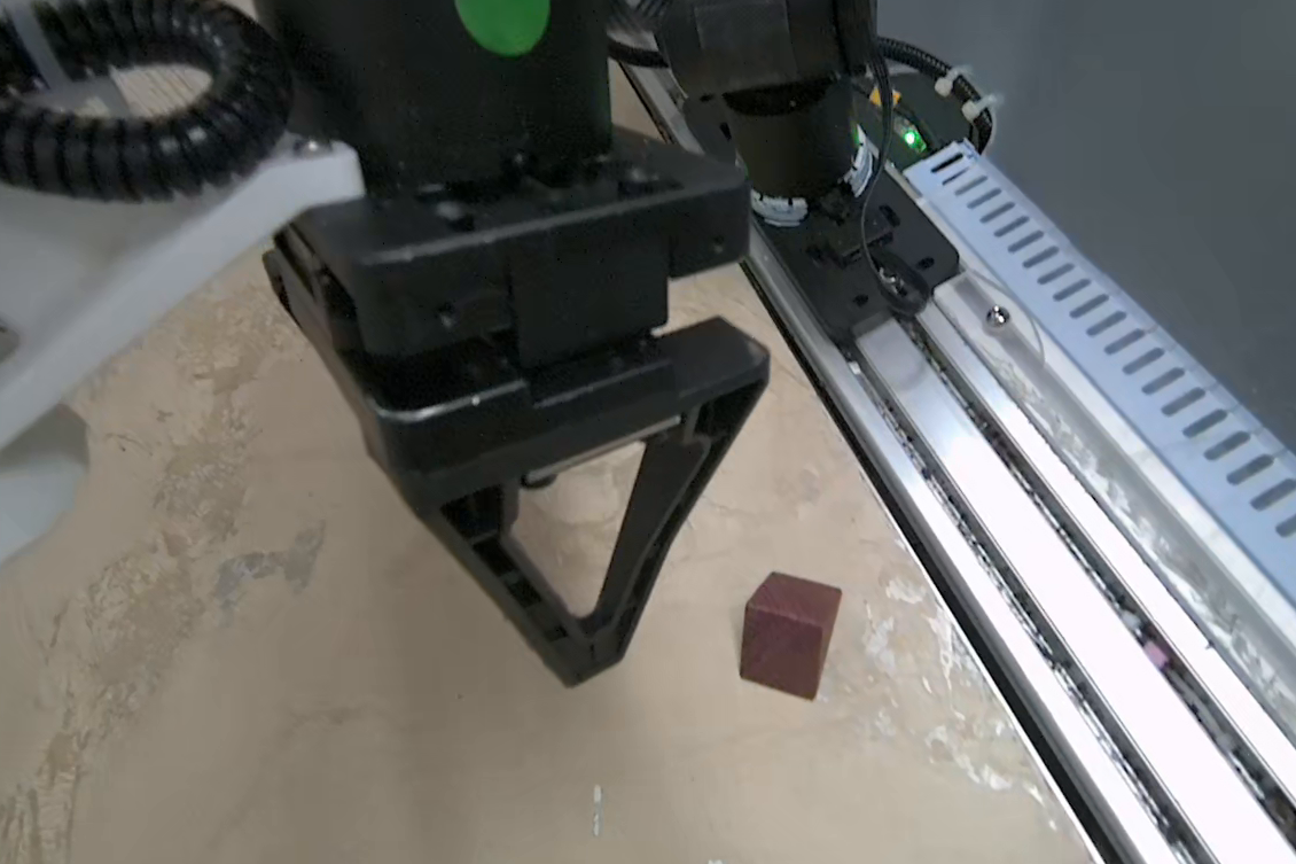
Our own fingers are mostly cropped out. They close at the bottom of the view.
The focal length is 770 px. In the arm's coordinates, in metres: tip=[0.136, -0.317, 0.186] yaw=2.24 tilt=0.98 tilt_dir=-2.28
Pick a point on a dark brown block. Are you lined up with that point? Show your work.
Dark brown block: at (790, 607)
Where the gripper would land if it went straight down: (880, 844)
Error right in the image ≈ -0.024 m
Error up in the image ≈ 0.071 m
Image right, in the arm's axes = (cos(yaw), sin(yaw)) = (cos(2.24), sin(2.24)) = (-0.620, 0.784)
Image up, in the arm's axes = (-sin(yaw), cos(yaw)) = (-0.784, -0.620)
Move = error right × image right + error up × image up = -0.024 × (-0.620, 0.784) + 0.071 × (-0.784, -0.620) = (-0.041, -0.063) m
New position = tip + move = (0.136, -0.317) + (-0.041, -0.063) = (0.095, -0.380) m
Length of the move = √((-0.041)² + (-0.063)²) = 0.075 m
Lined up (within 0.02 m)? 0.075 ≥ 0.02, so no
